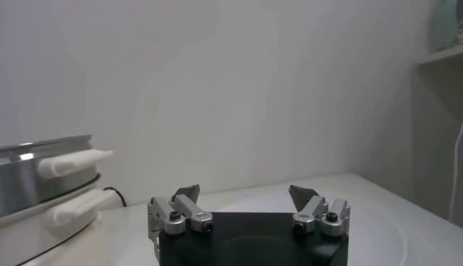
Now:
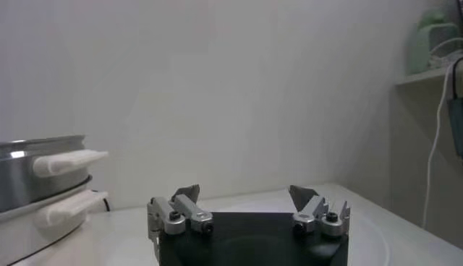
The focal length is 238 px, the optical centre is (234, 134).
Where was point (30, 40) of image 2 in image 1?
[42, 43]
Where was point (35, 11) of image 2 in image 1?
[44, 15]
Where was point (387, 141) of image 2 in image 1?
[409, 126]
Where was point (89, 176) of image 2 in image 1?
[98, 175]
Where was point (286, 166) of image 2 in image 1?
[299, 157]
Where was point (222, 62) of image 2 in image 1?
[229, 53]
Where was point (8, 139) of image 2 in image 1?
[29, 141]
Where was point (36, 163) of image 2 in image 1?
[41, 165]
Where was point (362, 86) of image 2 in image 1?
[380, 68]
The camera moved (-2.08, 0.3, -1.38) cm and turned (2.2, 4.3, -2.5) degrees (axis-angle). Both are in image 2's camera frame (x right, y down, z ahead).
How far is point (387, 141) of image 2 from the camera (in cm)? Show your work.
In image 1: (409, 126)
Lens distortion: small
Corrected for the turn = (409, 126) rotated by (-2.2, -4.3, 2.5) degrees = (383, 142)
Disparity in x = 383 - 387 = -4 px, too small to triangulate
Estimated depth ≈ 75.0 cm
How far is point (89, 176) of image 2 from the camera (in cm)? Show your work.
In image 1: (98, 175)
Lens distortion: small
Corrected for the turn = (98, 175) rotated by (-2.2, -4.3, 2.5) degrees = (70, 180)
Disparity in x = 70 - 89 = -19 px
Pixels from centre = 70 - 234 = -164 px
Depth = (focal length · move right - pixels from centre · move ahead) / disparity = (238 · (-2.08) - (-164) · (-1.38)) / (-19) = (-495.04 - 226.32) / (-19) = -721.36 / (-19) = 38.0 cm
